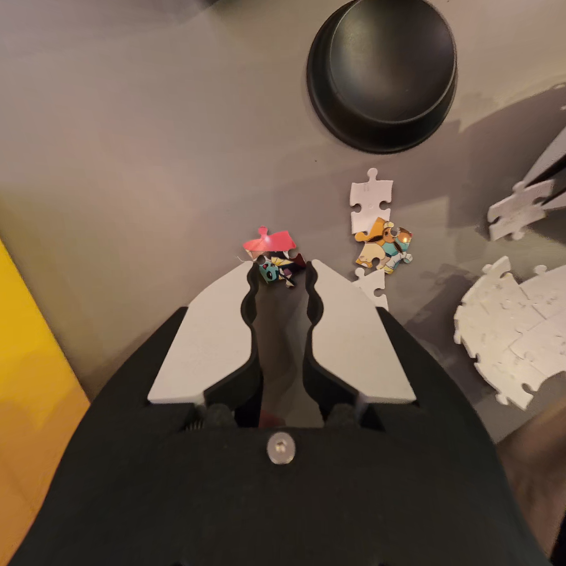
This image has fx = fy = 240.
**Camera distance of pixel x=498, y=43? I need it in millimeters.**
146 mm

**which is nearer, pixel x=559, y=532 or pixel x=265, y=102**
pixel x=265, y=102

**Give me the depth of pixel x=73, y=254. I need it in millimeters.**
142 mm

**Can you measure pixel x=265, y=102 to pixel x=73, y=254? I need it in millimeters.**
147 mm

